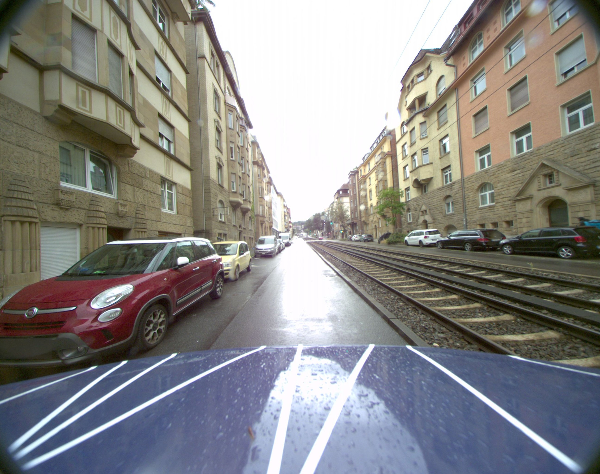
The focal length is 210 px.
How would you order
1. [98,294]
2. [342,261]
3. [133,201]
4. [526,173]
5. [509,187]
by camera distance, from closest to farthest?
[98,294] → [133,201] → [342,261] → [526,173] → [509,187]

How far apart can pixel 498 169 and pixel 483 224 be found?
4.84m

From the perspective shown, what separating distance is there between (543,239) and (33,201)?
62.8 ft

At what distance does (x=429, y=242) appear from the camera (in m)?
19.1

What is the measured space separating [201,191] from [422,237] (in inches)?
776

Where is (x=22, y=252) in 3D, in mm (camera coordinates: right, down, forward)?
(-6662, 320, 5030)

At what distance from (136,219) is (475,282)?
12.6m

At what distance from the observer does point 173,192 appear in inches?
464

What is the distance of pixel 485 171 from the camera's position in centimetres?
1807

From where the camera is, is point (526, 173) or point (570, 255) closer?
point (570, 255)

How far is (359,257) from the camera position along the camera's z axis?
1571cm

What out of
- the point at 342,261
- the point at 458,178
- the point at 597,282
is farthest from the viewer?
the point at 458,178

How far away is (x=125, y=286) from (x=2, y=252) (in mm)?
4483

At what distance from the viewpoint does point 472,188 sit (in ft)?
64.3

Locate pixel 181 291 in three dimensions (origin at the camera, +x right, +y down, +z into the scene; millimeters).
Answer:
(-2238, 978, 3950)

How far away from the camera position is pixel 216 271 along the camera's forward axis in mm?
5456

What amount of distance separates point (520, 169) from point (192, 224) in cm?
2317

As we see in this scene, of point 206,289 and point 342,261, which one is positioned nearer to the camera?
point 206,289

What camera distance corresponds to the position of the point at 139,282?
3220 mm

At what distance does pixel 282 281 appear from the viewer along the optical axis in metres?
8.28

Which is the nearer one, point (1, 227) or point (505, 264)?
point (1, 227)

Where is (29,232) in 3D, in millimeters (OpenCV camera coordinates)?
(-6701, -183, 5201)

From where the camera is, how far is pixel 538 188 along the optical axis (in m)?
14.1
